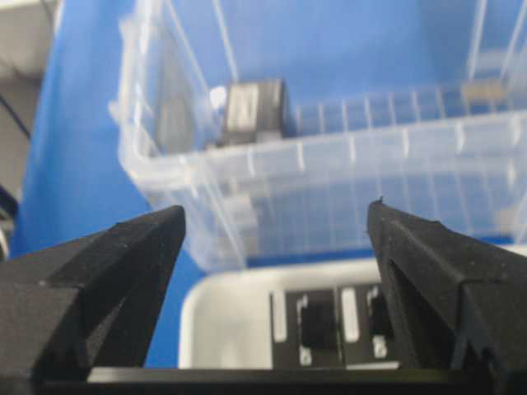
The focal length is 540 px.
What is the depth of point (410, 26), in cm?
51.1
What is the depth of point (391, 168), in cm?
33.9
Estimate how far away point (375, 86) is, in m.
0.520
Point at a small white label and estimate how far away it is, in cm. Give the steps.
Position in the image: (242, 95)
Edges: (229, 106), (256, 108)
Size in pixels = sqrt((256 - 229)^2 + (108 - 106)^2) = 27 px
Actual size: about 2.6 cm
Depth = focal length * actual size / size in pixels = 540 * 2.6 / 27 = 52.0 cm
